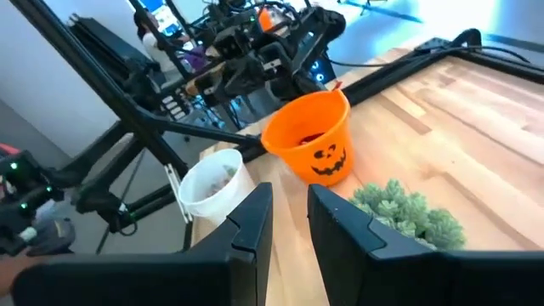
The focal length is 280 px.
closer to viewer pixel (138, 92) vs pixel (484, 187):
pixel (484, 187)
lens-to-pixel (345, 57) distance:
3195 millimeters
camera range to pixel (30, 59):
3932 millimeters
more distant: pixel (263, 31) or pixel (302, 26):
pixel (302, 26)
